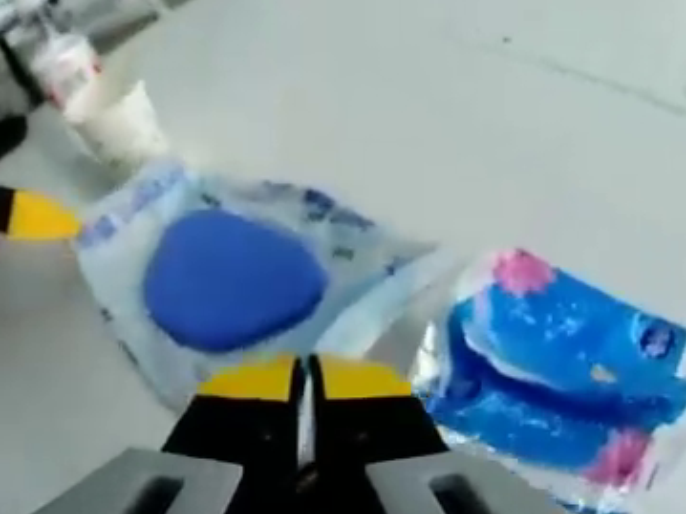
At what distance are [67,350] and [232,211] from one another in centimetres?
14.5

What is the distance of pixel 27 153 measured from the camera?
1.171ft

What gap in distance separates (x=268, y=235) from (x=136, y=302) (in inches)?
3.34

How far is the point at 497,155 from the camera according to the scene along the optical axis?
25.3 centimetres

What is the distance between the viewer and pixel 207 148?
303 millimetres

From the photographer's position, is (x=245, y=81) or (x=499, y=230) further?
(x=245, y=81)

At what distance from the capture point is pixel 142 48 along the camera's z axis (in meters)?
0.455

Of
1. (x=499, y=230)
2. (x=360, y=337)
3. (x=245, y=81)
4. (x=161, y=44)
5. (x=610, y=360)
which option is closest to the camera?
(x=360, y=337)

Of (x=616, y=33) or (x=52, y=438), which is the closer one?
(x=52, y=438)

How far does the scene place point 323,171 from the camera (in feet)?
0.886

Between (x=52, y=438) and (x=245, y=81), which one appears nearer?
(x=52, y=438)

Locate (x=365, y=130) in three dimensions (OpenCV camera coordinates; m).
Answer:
(0.018, -0.091, 0.285)

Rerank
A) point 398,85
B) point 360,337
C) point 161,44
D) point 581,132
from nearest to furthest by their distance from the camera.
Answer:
point 360,337
point 581,132
point 398,85
point 161,44

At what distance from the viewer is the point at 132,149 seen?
0.253 metres

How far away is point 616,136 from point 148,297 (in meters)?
0.328

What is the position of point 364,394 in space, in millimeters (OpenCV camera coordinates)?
(5, 31, 88)

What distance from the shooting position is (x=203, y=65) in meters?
0.385

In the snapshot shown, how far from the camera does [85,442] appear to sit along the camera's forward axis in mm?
180

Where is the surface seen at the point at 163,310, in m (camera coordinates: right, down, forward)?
(-0.090, 0.030, 0.193)

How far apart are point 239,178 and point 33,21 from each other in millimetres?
213

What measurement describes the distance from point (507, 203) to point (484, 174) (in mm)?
26

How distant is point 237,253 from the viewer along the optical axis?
20.5cm

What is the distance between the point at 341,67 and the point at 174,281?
0.246 m
